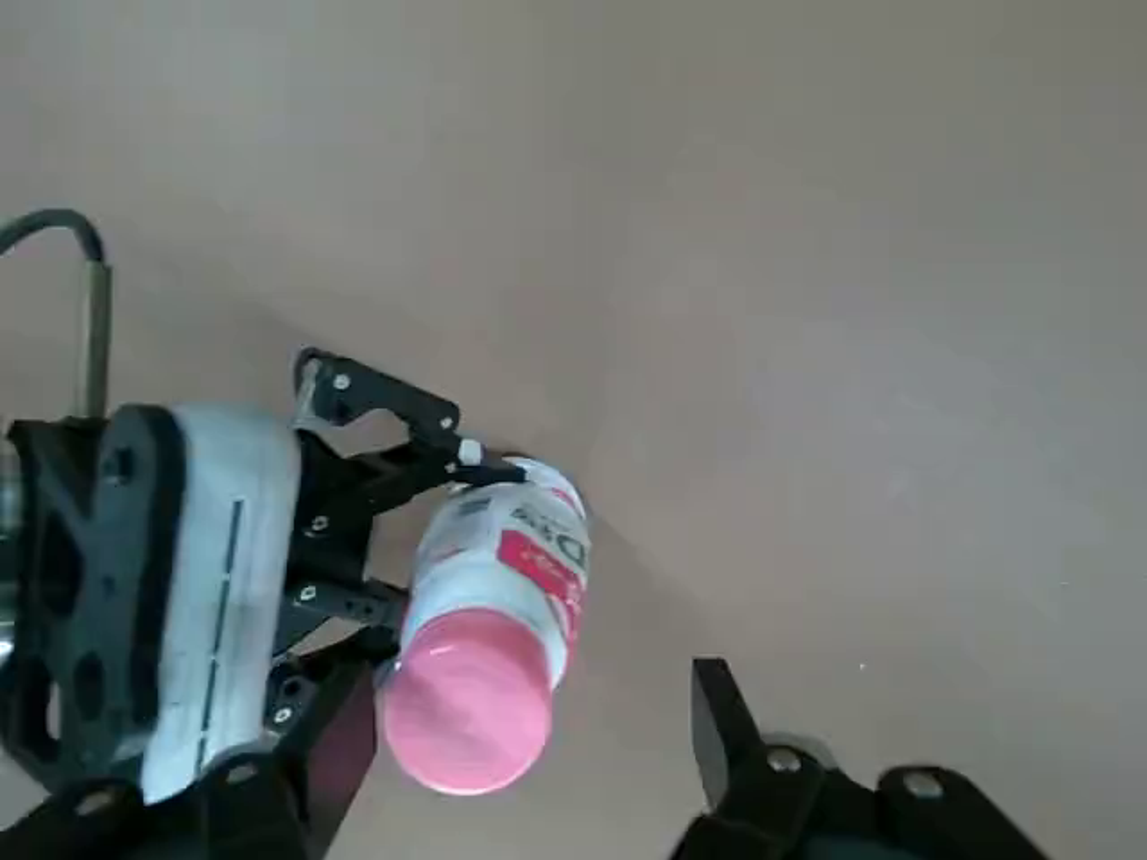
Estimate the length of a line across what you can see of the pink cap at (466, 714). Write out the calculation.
Real size ≈ 4.0 cm
Edge pixels: (466, 610), (466, 794)
Size in pixels = 794 - 610 = 184 px
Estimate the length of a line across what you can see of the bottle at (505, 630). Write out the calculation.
Real size ≈ 4.6 cm
Edge pixels: (409, 606), (574, 648)
Size in pixels = sqrt((574 - 409)^2 + (648 - 606)^2) = 170 px
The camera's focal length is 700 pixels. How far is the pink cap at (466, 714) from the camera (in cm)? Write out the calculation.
Depth = focal length * real size / size in pixels = 700 * 4.0 / 184 = 15.2 cm
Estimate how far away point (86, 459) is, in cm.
15.3
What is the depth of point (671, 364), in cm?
34.4
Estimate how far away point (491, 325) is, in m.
0.341
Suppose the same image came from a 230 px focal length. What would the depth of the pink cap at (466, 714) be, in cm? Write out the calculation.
Depth = focal length * real size / size in pixels = 230 * 4.0 / 184 = 5.0 cm
